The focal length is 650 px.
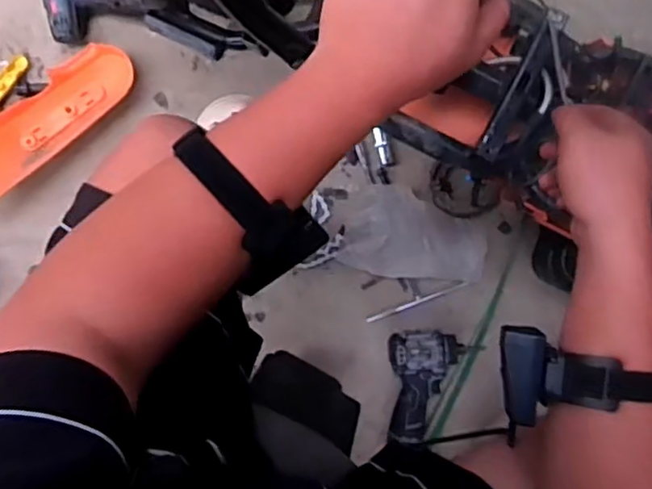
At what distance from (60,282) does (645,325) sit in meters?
0.385

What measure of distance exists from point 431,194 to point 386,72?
68.6 cm

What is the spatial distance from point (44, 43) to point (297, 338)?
25.34 inches

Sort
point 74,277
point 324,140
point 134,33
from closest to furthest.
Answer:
point 74,277
point 324,140
point 134,33

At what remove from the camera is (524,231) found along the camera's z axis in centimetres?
107.6

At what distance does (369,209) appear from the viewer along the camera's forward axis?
106.2 cm

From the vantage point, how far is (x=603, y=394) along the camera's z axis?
44.6cm

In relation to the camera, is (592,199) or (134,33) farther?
(134,33)

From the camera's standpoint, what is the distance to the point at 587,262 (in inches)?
18.68

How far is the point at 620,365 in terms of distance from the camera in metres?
0.451

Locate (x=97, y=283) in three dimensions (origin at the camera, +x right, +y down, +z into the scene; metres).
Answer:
(-0.122, 0.021, 0.343)

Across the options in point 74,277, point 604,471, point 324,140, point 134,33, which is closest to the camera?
point 74,277

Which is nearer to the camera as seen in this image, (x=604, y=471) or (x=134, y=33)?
(x=604, y=471)

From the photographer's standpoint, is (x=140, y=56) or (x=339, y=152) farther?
(x=140, y=56)

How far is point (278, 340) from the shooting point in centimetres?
108.7

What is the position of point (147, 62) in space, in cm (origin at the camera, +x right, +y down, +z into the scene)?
(-29.0, -29.5, 104.8)

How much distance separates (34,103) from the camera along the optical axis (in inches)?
41.65

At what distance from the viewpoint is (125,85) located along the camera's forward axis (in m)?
1.046

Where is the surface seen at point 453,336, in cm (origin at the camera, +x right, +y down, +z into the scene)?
(20.9, 15.1, 105.3)

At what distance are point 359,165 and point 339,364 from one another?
0.335 m

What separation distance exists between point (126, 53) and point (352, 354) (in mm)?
611

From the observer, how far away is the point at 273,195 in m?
0.380

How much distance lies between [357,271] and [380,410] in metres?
0.237
